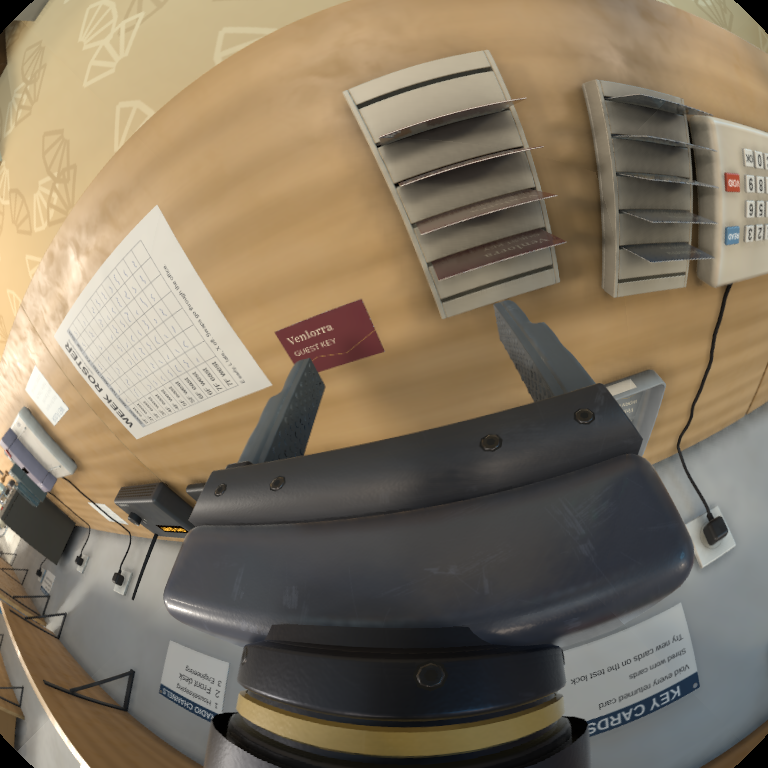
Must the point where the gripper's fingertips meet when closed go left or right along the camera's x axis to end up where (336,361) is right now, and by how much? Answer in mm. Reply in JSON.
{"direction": "left", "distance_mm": 53}

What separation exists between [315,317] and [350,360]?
52 millimetres

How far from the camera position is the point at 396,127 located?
148mm

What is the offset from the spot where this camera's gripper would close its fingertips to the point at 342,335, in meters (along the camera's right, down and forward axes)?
(-0.046, -0.024, 0.113)

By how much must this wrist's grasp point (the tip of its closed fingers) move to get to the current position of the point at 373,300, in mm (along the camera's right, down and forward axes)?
(-18, -49, 93)

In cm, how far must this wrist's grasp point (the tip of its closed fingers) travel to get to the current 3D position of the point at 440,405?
17.2

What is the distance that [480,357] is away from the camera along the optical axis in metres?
0.278

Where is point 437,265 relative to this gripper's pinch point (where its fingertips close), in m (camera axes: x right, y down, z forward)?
(0.026, -0.061, 0.043)

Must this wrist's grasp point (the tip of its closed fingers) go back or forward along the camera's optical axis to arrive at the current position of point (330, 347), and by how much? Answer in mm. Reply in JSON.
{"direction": "forward", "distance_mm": 120}

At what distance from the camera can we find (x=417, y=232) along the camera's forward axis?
192 millimetres

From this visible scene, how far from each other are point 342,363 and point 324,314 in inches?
2.01

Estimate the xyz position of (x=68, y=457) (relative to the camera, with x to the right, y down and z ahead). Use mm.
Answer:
(-728, 170, 445)

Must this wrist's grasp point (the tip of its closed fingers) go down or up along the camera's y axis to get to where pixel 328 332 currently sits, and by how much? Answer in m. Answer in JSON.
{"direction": "up", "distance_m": 0.026}

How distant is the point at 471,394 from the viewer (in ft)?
1.002

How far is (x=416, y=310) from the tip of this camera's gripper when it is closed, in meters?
0.108

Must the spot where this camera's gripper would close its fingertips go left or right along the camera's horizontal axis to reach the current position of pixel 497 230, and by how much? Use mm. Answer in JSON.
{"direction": "right", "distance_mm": 68}

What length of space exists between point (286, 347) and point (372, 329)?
0.081m

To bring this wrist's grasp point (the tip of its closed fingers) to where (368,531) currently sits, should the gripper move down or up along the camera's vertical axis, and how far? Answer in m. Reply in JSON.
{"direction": "down", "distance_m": 0.045}

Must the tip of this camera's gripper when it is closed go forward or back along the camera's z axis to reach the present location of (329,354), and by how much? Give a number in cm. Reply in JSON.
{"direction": "forward", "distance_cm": 12.5}

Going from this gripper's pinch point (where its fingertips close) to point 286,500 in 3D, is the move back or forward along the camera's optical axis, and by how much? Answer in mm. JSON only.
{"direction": "back", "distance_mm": 89}
